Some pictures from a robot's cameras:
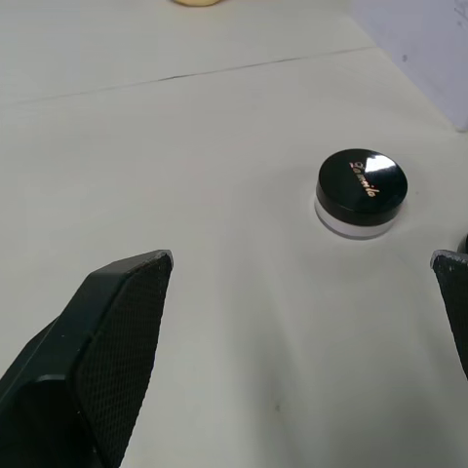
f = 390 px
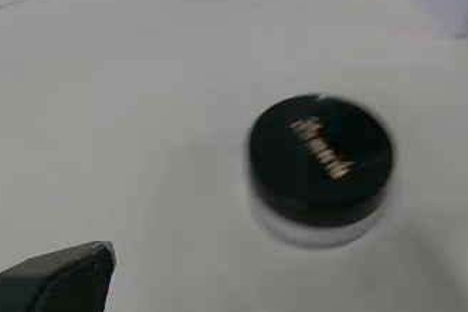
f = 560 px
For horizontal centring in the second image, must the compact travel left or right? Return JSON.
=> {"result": "left"}
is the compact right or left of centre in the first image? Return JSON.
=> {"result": "right"}
